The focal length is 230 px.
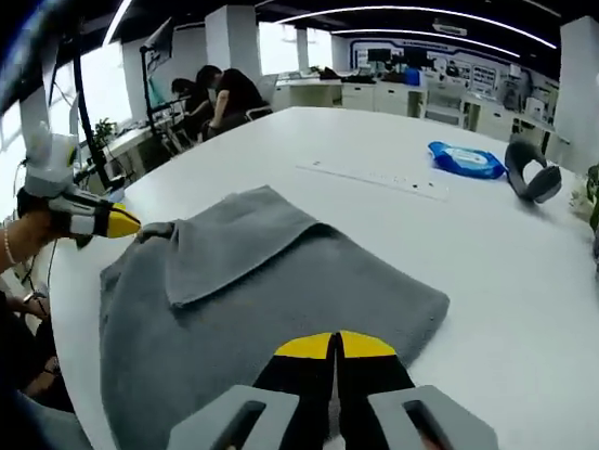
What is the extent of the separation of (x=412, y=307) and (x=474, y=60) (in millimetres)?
6557

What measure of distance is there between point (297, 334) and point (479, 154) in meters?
0.542

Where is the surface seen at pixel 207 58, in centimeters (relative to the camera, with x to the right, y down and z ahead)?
(-214.0, -360.4, 372.9)

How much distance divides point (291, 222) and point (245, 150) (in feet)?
1.175

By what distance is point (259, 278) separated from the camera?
0.236 metres

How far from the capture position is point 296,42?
15.503 feet

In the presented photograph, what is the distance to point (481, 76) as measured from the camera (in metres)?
3.341

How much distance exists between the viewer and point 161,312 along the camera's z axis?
207 mm

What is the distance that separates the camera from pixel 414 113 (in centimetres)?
221.1

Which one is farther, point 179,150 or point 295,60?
point 295,60

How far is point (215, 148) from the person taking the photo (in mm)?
643

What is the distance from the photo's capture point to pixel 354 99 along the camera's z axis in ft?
7.890

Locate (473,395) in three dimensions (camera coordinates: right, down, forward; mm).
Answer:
(135, 139, 104)

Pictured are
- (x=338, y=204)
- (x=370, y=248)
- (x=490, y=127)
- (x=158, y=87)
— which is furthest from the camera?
(x=490, y=127)

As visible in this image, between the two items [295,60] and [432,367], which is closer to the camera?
[432,367]

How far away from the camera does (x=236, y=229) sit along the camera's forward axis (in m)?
0.308

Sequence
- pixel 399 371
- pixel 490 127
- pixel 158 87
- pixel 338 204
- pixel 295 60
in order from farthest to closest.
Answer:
pixel 295 60, pixel 490 127, pixel 158 87, pixel 338 204, pixel 399 371

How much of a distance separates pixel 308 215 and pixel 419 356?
0.736 ft

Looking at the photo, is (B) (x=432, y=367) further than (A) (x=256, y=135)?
No

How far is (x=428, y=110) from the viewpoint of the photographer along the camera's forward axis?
198.6 cm

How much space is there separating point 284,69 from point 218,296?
6.126 m

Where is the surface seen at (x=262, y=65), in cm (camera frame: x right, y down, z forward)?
(-98.6, -373.1, 441.5)

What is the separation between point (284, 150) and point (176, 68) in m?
4.964
